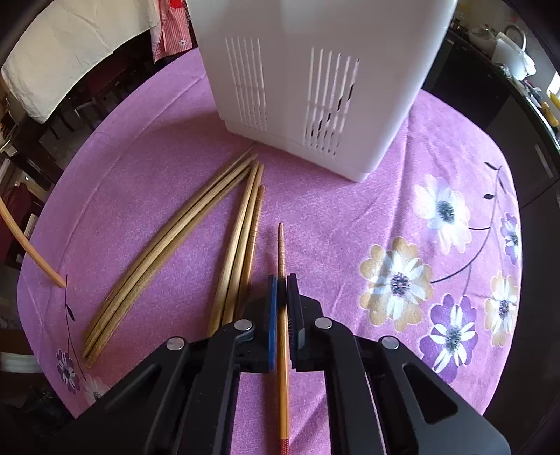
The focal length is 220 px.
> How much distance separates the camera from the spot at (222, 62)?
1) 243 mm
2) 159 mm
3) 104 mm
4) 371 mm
3)
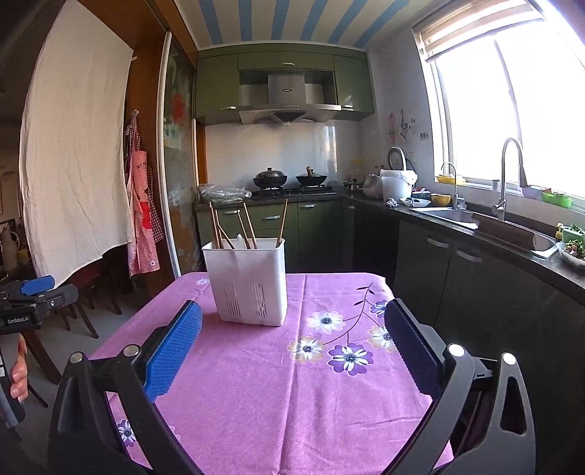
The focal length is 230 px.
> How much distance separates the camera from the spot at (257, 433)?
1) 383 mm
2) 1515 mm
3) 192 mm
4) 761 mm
3)
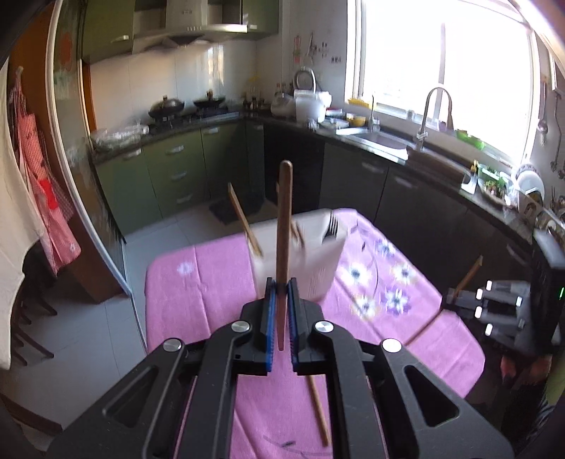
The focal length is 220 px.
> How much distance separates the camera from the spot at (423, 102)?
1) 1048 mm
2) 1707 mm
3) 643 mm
1)
